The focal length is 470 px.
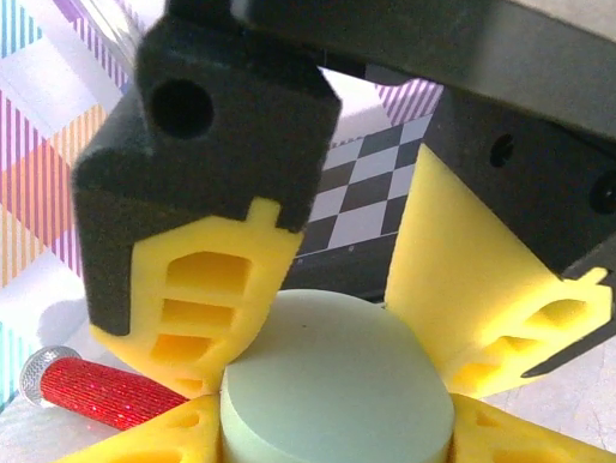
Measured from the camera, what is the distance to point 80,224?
0.173ft

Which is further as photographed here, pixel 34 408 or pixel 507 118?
pixel 34 408

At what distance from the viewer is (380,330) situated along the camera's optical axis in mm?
91

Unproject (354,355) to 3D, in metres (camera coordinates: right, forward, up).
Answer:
(0.008, 0.083, -0.022)

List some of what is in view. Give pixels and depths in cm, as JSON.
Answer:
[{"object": "charging case", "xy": [338, 422], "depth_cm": 6.9}]

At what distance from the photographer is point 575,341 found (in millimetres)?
82

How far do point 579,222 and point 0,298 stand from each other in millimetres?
568

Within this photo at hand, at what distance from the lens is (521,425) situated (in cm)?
7.2

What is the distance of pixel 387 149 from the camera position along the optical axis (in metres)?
0.398

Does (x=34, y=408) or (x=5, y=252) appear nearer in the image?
(x=34, y=408)

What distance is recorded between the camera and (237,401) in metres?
0.072

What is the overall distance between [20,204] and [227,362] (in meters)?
0.540

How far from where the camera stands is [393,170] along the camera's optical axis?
1.189 feet

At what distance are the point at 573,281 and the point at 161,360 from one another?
6.6 centimetres

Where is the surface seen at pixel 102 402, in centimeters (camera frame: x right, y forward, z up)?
(-14.1, 32.4, -11.7)

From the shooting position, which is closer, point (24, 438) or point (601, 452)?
point (601, 452)

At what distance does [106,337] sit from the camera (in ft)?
0.241
